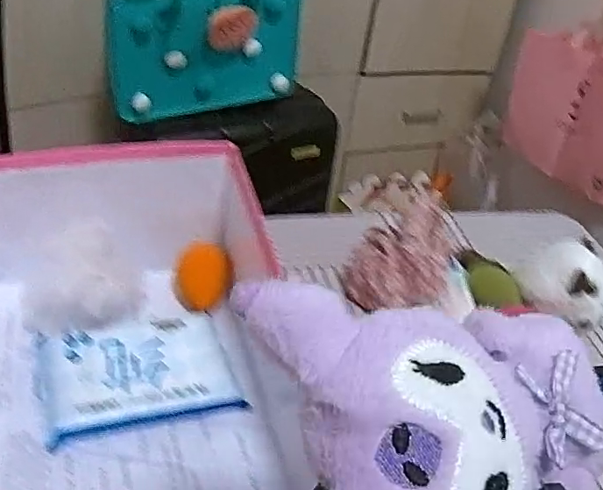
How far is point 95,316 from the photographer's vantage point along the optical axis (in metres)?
0.416

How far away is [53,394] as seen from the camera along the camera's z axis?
0.367m

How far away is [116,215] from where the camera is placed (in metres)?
0.456

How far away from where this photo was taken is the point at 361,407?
0.485 ft

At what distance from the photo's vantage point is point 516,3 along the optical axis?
1336 mm

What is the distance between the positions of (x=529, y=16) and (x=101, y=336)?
3.978 ft

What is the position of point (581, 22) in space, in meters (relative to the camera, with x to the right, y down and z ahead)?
(0.512, -0.447, 1.129)

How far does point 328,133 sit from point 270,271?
0.762 metres

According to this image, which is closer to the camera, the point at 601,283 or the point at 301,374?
the point at 301,374

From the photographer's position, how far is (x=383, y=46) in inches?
50.31

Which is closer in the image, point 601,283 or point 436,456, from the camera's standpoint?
point 436,456

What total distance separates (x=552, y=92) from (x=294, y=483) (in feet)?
3.353

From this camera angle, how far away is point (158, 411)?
373 millimetres

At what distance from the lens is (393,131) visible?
142.3 cm

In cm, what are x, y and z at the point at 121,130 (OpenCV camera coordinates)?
(-29.1, -18.7, 101.3)

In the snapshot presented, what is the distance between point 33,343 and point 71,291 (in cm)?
4.7

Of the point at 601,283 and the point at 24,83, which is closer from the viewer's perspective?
the point at 601,283
